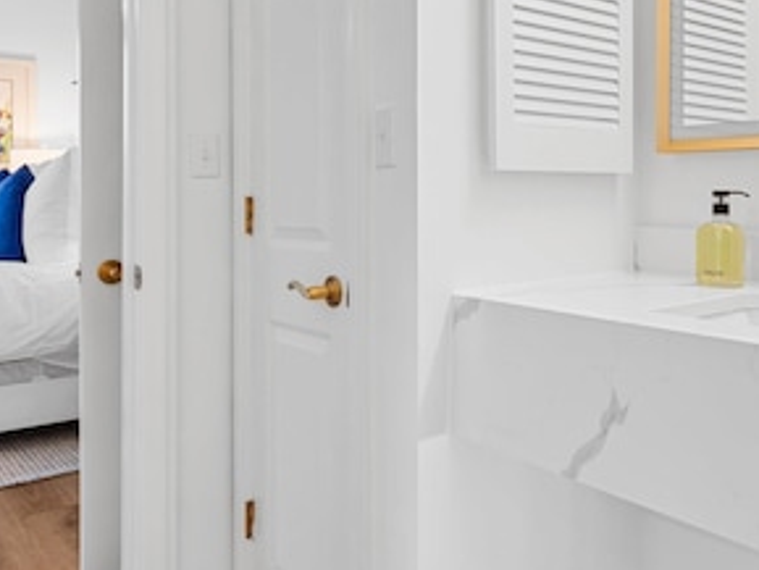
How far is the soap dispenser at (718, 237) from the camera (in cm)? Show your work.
Endpoints: (722, 188), (719, 287)
Real size ≈ 18.8 cm
Size in pixels = √((722 - 719)² + (287 - 188)²) = 99 px
Focal length ≈ 820 px
Distance = focal length · real size / size in pixels = 820 · 18.8 / 99 = 155.7 cm
